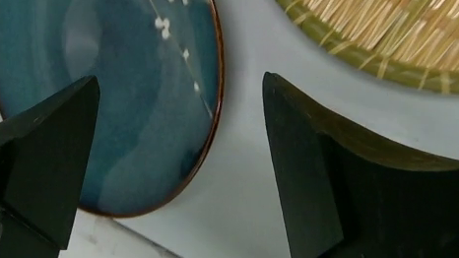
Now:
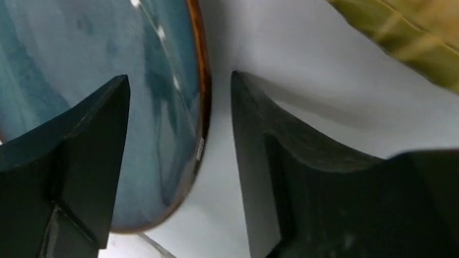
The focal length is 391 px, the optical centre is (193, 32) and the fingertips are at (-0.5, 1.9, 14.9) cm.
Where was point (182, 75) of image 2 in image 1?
[202, 84]
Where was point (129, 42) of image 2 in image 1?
[156, 65]
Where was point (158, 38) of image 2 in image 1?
[182, 59]
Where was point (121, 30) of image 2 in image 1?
[150, 56]
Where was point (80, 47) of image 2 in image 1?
[110, 73]
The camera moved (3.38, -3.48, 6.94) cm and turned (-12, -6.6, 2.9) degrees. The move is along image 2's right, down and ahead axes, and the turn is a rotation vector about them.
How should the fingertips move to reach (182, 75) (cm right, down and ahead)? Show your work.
Match in image 1: (202, 84)
Lens distortion: small
Corrected for the turn = (202, 84) rotated by (12, 6.6, -2.9) degrees = (248, 0)
Parallax in y = 0 − 75 = -75 px
Pixels from centre = 0 − 32 = -32 px
Depth = (focal length × move down − pixels from centre × move ahead) ÷ parallax = (391 × (-3.48) − (-32) × 6.94) ÷ (-75) = (-1360.68 − (-222.08)) ÷ (-75) = -1138.6 ÷ (-75) = 15.2 cm
Right of the camera = (x − centre x) × depth ÷ focal length = (182 − 193) × 15.2 ÷ 391 = -0.4 cm
Down from the camera = (y − centre y) × depth ÷ focal length = (75 − 32) × 15.2 ÷ 391 = 1.7 cm
From the fingertips = (right, down, depth) − fingertips = (-0.4, 1.7, 15.2) − (-0.5, 1.9, 14.9) = (0.1, -0.2, 0.3) cm
Between the fingers? yes
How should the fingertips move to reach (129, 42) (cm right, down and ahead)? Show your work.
Match in image 1: (156, 65)
Lens distortion: small
Corrected for the turn = (156, 65) rotated by (12, 6.6, -2.9) degrees = (201, -17)
Parallax in x = 201 − 129 = 72 px
Pixels from centre = 201 − 193 = 8 px
Depth = (focal length × move right − pixels from centre × move ahead) ÷ parallax = (391 × 3.38 − 8 × 6.94) ÷ 72 = (1321.58 − 55.52) ÷ 72 = 1266.06 ÷ 72 = 17.6 cm
Right of the camera = (x − centre x) × depth ÷ focal length = (129 − 193) × 17.6 ÷ 391 = -2.9 cm
Down from the camera = (y − centre y) × depth ÷ focal length = (42 − 32) × 17.6 ÷ 391 = 0.5 cm
From the fingertips = (right, down, depth) − fingertips = (-2.9, 0.5, 17.6) − (-0.5, 1.9, 14.9) = (-2.4, -1.4, 2.7) cm
Between the fingers? no
